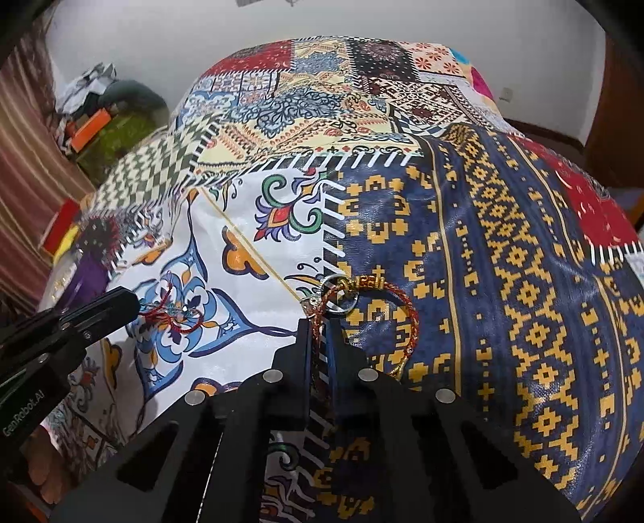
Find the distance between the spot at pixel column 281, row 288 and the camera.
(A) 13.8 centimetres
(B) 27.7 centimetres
(A) 13.8 centimetres

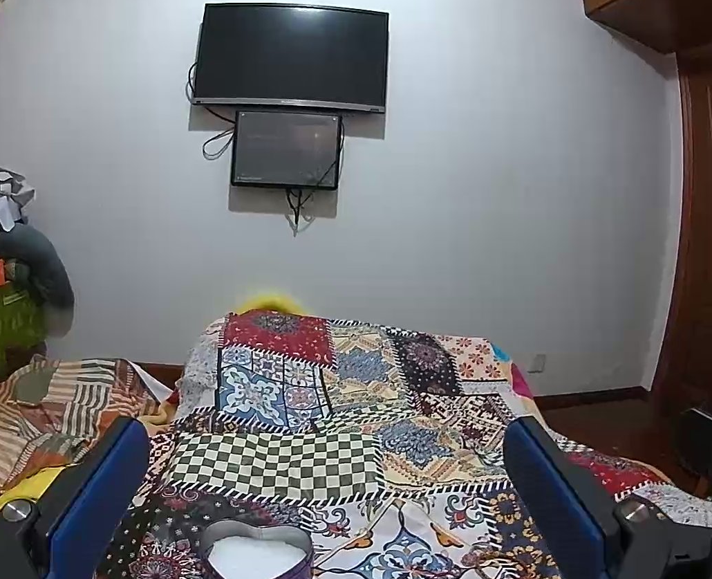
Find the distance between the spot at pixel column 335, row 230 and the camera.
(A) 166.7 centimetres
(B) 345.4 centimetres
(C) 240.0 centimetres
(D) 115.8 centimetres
(A) 166.7 centimetres

